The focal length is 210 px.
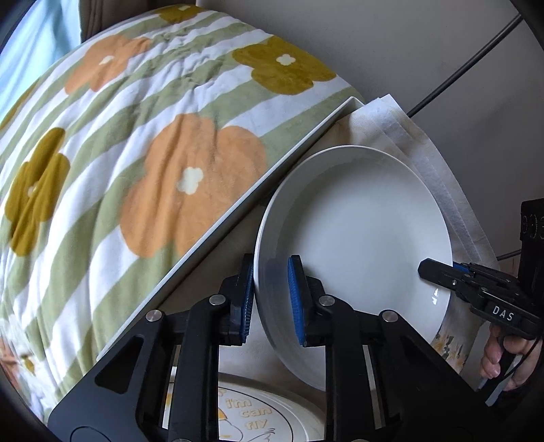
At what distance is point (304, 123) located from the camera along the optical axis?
401 mm

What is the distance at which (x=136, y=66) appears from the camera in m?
0.351

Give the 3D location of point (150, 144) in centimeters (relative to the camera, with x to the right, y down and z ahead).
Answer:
(-21.8, -11.8, 32.0)

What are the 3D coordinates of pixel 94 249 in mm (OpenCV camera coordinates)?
(-276, 61, 233)

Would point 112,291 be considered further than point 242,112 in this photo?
No

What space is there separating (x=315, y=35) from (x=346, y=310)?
30.67 inches

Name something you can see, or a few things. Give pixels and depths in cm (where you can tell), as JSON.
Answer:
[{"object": "printed plate", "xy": [258, 418]}, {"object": "plain white plate", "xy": [360, 238], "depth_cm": 13.9}, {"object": "folded white cloth", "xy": [408, 136]}, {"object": "floral striped blanket", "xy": [136, 153], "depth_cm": 30.6}]

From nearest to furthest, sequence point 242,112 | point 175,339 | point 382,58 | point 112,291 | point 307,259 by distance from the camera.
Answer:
point 175,339 < point 307,259 < point 112,291 < point 242,112 < point 382,58

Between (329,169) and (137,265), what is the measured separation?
0.285 meters

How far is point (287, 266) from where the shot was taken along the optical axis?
0.121 metres

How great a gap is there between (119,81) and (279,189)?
0.516 m

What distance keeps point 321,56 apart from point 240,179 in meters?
0.580

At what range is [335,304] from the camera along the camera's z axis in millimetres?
73

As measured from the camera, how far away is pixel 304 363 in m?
0.092

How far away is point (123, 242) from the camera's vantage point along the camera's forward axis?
25.6 cm

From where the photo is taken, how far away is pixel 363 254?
0.448ft

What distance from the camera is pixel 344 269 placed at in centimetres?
13.1

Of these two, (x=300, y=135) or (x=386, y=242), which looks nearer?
(x=386, y=242)
